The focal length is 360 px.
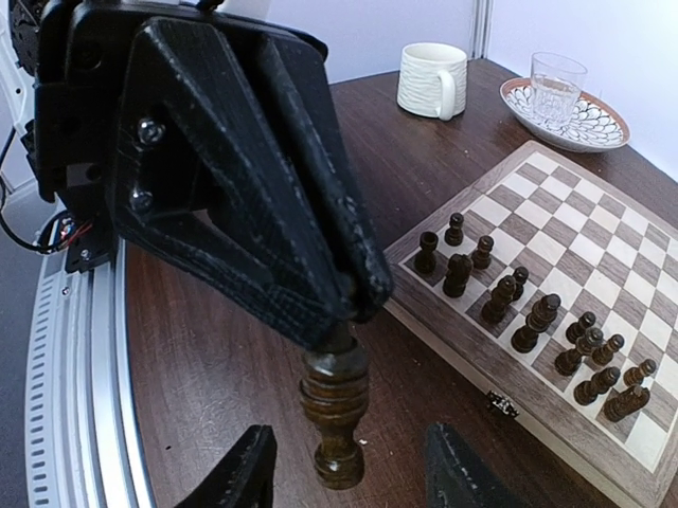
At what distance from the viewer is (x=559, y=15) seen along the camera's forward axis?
0.46 meters

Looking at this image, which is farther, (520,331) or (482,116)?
(482,116)

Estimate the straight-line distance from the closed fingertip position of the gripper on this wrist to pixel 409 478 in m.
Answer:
0.14

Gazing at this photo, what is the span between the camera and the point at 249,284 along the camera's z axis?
0.244 ft

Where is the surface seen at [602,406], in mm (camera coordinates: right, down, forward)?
(174, 105, 183)

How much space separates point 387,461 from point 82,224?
0.41 metres

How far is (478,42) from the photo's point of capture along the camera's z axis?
26.30 inches

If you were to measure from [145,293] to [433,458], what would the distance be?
0.30m

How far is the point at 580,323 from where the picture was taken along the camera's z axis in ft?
0.68

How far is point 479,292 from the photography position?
0.830ft

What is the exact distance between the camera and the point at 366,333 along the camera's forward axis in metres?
0.27

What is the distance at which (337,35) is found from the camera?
55.7cm

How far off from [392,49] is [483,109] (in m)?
0.25

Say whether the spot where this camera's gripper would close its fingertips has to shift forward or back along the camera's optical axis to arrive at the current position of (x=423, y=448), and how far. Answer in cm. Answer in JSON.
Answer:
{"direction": "forward", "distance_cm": 11.4}

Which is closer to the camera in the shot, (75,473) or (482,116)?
(75,473)

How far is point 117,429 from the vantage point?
0.21 meters

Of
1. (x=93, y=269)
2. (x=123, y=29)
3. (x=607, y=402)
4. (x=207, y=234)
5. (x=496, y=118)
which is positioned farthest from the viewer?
(x=496, y=118)

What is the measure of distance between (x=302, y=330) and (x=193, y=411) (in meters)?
0.22

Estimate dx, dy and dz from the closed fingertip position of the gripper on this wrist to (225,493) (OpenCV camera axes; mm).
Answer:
(-26, -6, -34)

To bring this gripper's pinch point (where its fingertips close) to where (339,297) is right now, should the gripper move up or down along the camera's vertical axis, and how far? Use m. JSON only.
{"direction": "up", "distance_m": 0.046}

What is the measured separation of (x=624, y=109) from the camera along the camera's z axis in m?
0.43

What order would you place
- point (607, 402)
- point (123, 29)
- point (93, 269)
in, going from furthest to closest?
point (93, 269) > point (607, 402) > point (123, 29)

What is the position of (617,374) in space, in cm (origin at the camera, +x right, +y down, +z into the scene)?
(15.9, 7.2, 15.9)

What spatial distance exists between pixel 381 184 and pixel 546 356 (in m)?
0.24

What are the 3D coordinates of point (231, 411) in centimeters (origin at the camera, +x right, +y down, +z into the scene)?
(-8.0, 11.4, 23.0)

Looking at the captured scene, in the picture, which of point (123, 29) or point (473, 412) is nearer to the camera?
point (123, 29)

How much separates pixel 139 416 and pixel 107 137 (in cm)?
23.1
